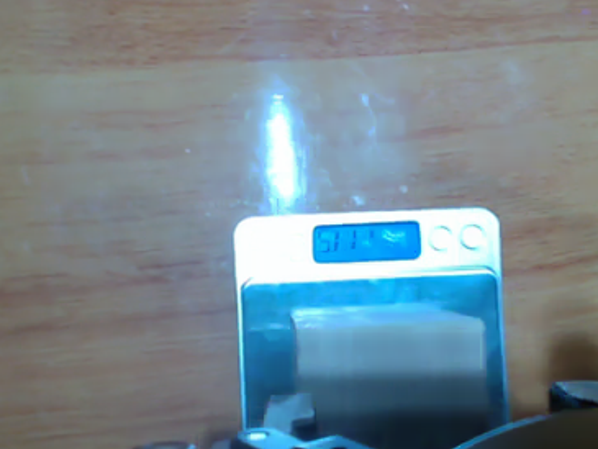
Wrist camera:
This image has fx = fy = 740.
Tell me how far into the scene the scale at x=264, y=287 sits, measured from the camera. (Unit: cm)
That's 33.6 cm.
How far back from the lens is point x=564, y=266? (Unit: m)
The camera is 0.353 m from point x=564, y=266.
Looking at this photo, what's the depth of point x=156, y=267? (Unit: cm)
It's about 35.0 cm away.
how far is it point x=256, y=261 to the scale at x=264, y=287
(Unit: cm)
My estimate is 1.3 cm.
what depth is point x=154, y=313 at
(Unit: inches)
Point x=154, y=313 sits about 13.8 in away.
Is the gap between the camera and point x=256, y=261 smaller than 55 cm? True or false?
True.
